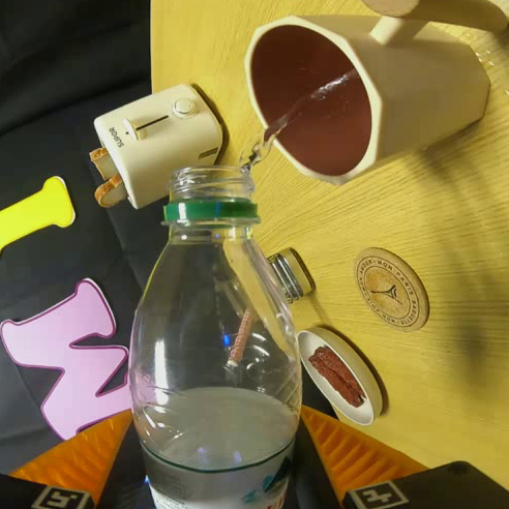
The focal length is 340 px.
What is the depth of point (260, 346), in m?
0.098
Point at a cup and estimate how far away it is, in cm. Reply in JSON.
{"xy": [403, 99], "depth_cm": 8.9}
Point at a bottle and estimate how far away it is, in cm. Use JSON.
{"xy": [215, 358], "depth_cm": 9.4}
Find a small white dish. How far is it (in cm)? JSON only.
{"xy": [317, 337], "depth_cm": 46.9}
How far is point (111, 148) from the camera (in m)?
0.410
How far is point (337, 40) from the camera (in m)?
0.079
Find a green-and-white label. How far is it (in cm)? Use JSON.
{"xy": [219, 505], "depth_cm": 9.3}
